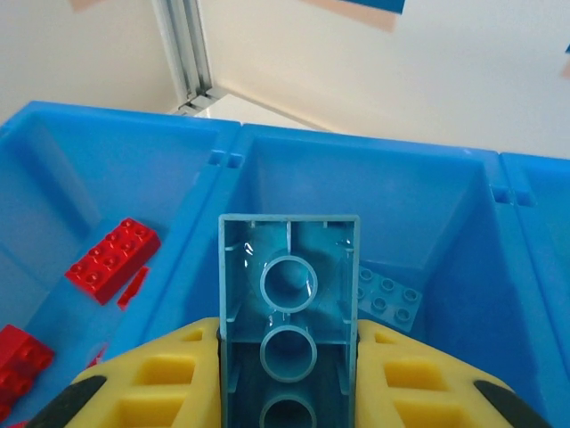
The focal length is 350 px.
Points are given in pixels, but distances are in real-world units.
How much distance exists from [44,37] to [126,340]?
342mm

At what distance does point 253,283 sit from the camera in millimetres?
85

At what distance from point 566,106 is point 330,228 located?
0.29 metres

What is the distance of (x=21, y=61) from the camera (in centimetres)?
32.5

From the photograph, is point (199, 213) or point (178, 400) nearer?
point (178, 400)

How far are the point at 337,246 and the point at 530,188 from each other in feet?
0.50

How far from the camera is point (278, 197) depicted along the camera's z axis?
0.791ft

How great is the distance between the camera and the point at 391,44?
0.32 metres

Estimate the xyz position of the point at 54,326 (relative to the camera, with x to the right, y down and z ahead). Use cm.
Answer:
(-16.1, 7.9, 24.4)

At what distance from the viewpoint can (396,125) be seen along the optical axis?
0.36m

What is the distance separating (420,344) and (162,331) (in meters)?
0.10

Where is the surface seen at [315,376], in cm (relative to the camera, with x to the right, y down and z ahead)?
(0.8, 3.8, 8.1)

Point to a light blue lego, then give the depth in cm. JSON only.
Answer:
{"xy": [289, 268], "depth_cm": 8.2}

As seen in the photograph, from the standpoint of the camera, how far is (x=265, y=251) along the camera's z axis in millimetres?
84

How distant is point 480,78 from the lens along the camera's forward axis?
29.1 centimetres

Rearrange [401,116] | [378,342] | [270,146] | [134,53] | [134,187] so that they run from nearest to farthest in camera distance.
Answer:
[378,342]
[270,146]
[134,187]
[401,116]
[134,53]

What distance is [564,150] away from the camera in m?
0.29

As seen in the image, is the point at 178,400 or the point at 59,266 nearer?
the point at 178,400
